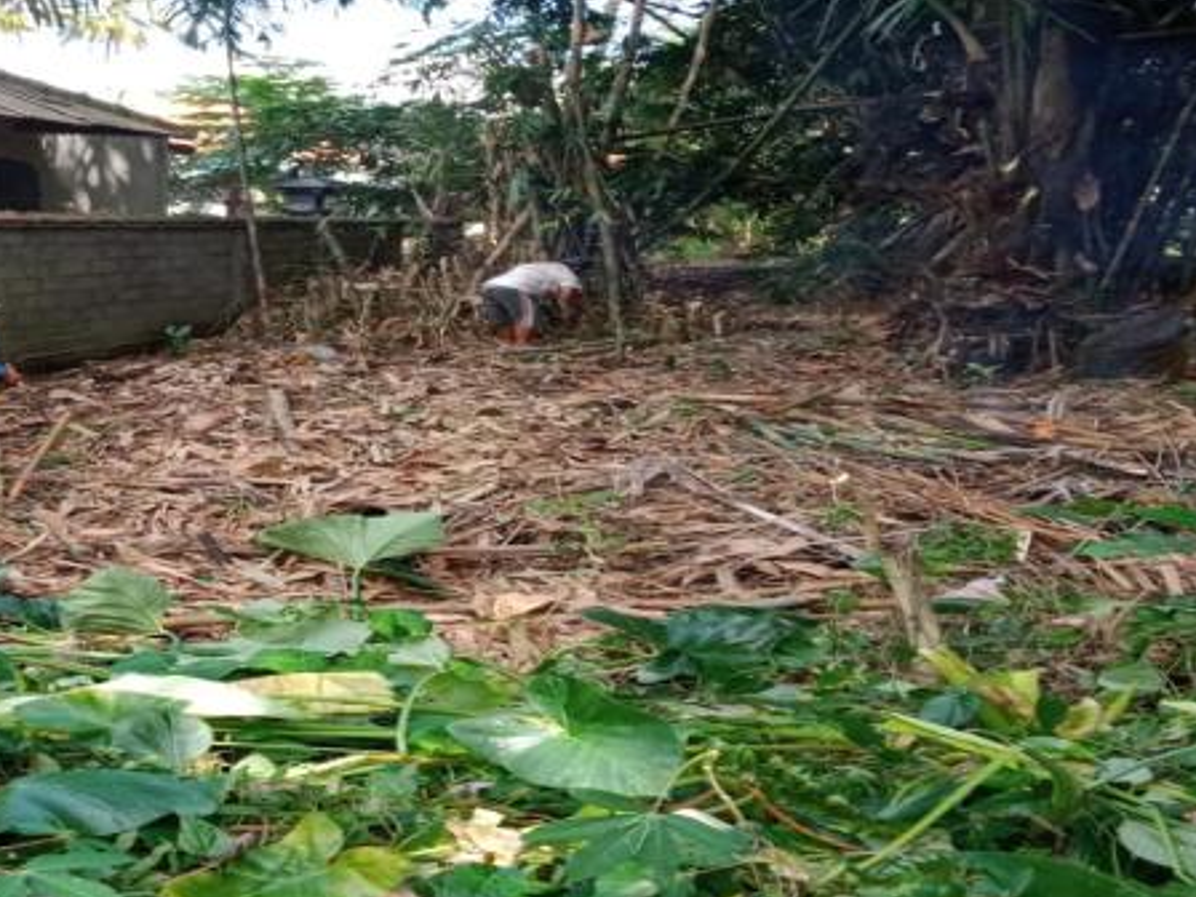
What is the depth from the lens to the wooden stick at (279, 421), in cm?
621.1
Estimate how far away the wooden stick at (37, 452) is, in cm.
547.3
